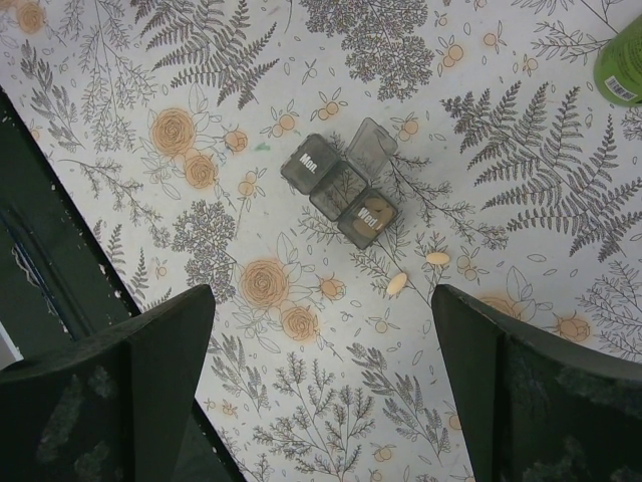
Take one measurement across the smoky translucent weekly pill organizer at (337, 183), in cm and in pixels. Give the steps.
Real span ≈ 8.3 cm
Edges: (313, 133), (398, 213)
Span in pixels = √((398 − 313)² + (213 − 133)²) = 117 px
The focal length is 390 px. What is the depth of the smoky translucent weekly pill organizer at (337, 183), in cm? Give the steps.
Distance = focal length × real span / span in pixels = 390 × 8.3 / 117 = 27.7 cm
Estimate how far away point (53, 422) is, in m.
0.064
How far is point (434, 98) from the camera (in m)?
0.283
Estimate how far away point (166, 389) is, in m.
0.107
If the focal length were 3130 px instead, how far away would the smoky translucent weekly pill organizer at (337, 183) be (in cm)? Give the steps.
Distance = focal length × real span / span in pixels = 3130 × 8.3 / 117 = 222.0 cm
